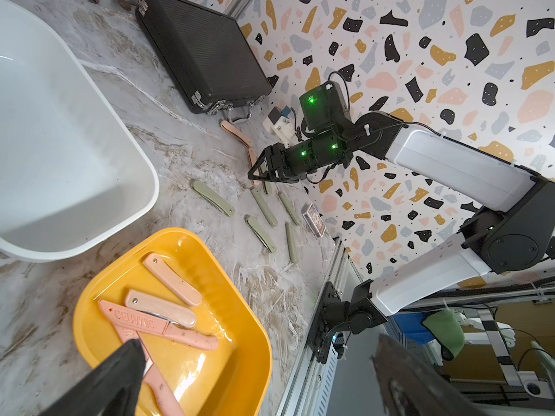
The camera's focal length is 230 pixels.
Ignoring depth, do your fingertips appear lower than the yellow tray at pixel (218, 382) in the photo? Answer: No.
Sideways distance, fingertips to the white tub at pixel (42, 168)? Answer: 9.5 in left, approximately.
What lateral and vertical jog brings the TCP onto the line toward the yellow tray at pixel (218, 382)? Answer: Shift 2.3 in left and 9.9 in down.
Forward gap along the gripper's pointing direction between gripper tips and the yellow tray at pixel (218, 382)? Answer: About 5.2 in.
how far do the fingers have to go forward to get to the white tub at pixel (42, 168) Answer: 7.6 in ahead.
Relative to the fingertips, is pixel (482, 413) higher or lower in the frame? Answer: Pixel (482, 413) is lower in the frame.
